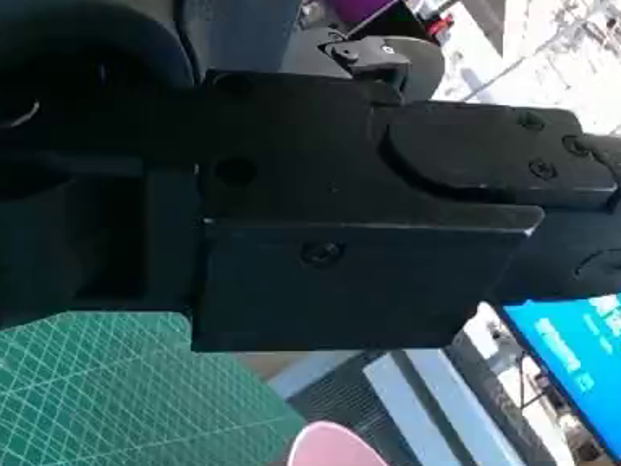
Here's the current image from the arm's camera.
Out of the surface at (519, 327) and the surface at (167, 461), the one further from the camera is the surface at (519, 327).
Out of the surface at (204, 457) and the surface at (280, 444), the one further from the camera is the surface at (280, 444).
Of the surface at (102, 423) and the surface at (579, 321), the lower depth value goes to the surface at (102, 423).
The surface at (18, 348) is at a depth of 351 mm.
